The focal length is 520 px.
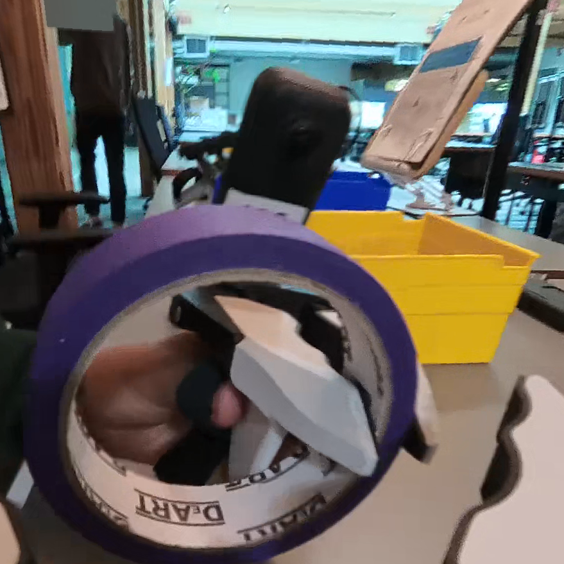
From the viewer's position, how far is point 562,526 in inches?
3.01

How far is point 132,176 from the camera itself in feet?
16.091

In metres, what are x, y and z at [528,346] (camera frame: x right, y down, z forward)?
(0.241, 0.073, 0.532)

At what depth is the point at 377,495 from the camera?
0.953ft

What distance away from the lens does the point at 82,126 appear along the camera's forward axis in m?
3.045

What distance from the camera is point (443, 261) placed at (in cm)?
43.1

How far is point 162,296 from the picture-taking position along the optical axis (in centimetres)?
10.3

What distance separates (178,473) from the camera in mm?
182

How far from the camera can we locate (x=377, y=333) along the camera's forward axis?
0.123 meters

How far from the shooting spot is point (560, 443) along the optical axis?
96mm
